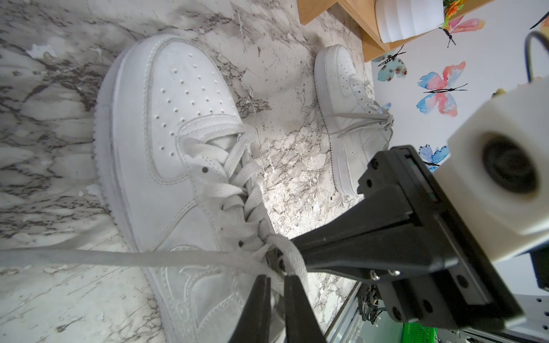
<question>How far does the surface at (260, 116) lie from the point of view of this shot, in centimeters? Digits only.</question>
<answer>26.0</answer>
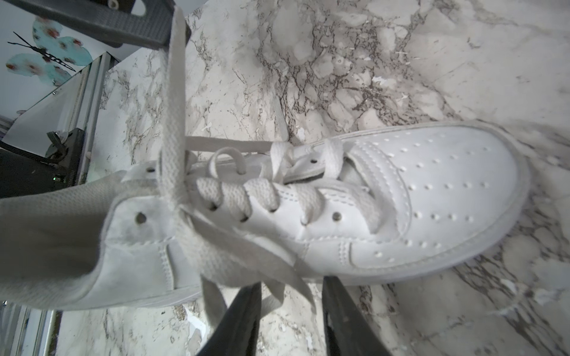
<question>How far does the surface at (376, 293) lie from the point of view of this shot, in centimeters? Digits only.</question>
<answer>13.2</answer>
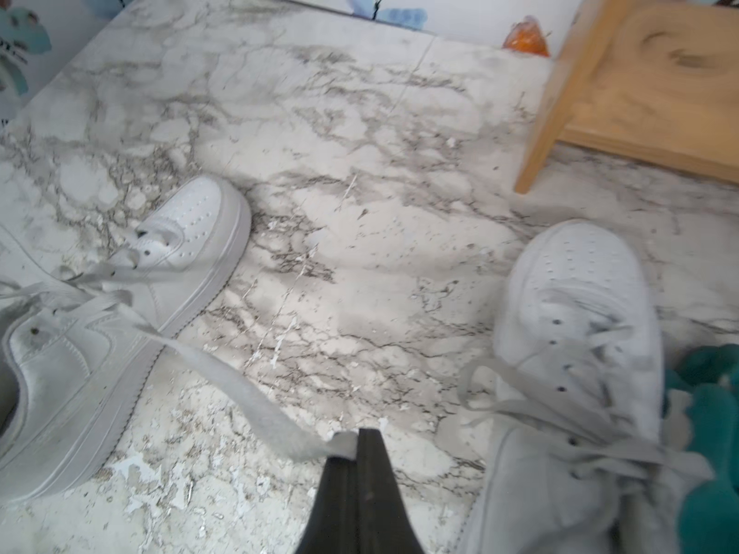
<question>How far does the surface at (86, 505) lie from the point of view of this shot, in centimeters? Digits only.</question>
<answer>23.3</answer>
